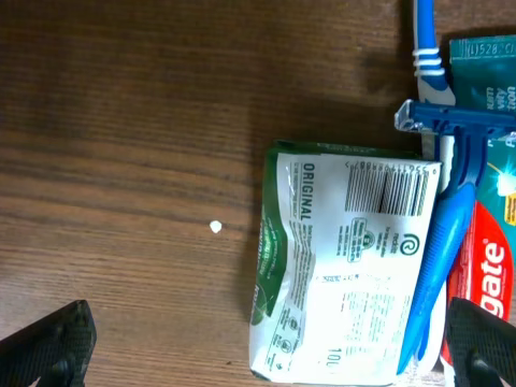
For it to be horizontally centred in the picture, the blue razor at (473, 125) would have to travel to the left.
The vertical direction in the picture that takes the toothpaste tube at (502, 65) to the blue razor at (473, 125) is down.
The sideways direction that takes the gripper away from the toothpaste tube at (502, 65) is left.
